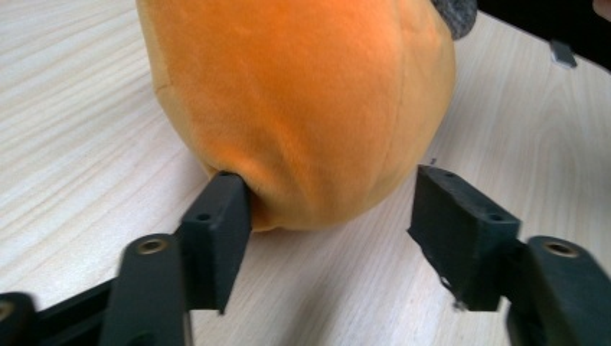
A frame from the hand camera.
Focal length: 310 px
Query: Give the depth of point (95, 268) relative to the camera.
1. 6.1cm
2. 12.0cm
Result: 2
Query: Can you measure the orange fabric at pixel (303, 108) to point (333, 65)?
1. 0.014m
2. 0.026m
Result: 1
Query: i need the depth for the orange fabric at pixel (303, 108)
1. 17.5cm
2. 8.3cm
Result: 2
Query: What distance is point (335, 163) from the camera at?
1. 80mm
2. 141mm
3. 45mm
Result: 1
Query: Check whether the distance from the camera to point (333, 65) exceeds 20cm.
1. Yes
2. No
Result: 2
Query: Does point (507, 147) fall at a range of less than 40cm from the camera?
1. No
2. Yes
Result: 2
